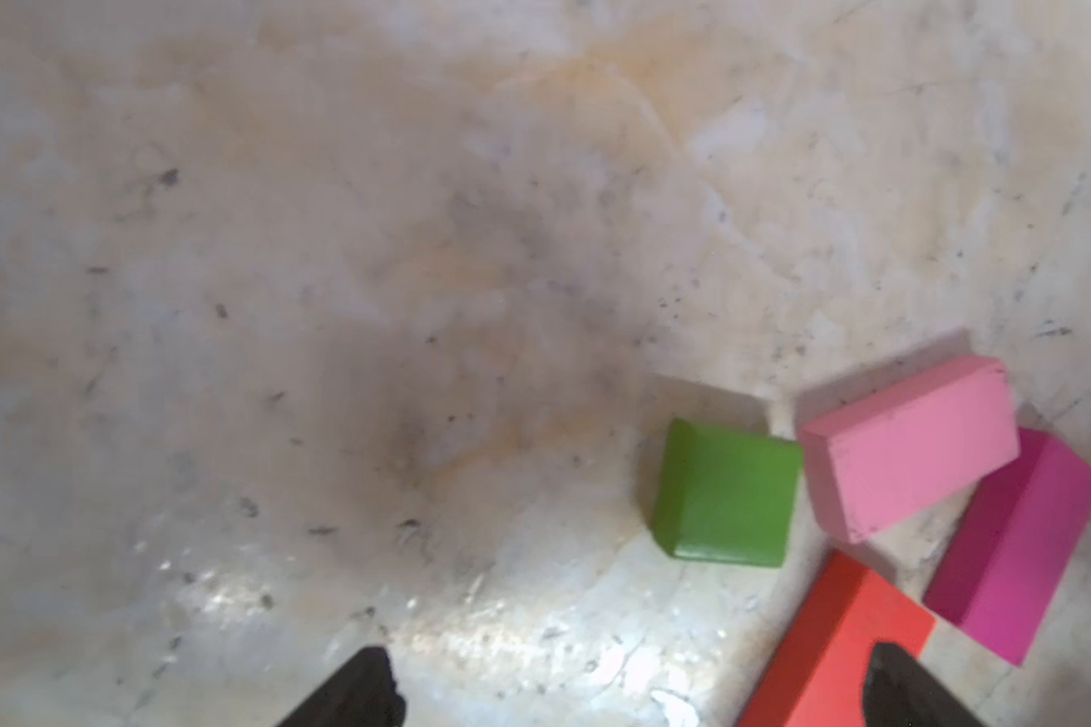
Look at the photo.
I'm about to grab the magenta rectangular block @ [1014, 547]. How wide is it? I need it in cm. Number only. 3.3
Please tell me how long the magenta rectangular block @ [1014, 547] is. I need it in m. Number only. 0.060
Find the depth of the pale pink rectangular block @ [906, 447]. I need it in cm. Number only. 14.7
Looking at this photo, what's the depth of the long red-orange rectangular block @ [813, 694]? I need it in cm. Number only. 14.3
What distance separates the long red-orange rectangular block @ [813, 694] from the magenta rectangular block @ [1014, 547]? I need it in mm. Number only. 74
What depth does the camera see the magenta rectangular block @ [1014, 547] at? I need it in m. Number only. 0.162
